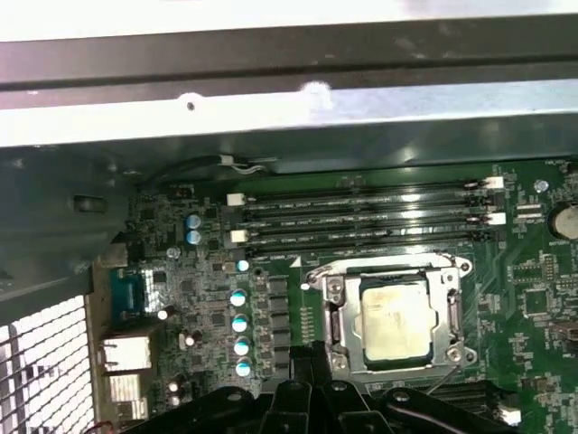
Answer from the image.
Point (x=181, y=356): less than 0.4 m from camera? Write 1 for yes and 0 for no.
1
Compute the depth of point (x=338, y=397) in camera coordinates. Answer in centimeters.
10.6 cm.
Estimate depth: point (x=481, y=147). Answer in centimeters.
17.4 cm.
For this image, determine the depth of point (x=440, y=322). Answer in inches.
8.3 in.
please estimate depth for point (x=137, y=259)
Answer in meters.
0.208 m.
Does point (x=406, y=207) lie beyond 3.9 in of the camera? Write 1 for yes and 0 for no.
1
